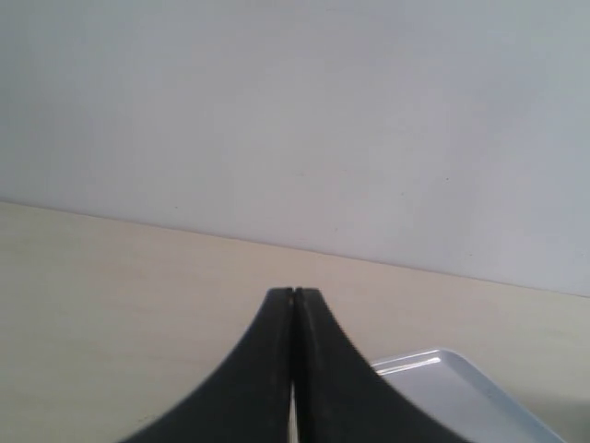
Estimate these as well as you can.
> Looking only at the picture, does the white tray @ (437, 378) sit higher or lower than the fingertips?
lower
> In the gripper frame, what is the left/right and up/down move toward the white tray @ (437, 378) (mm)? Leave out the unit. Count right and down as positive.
(158, 290)
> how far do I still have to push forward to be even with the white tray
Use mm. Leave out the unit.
304
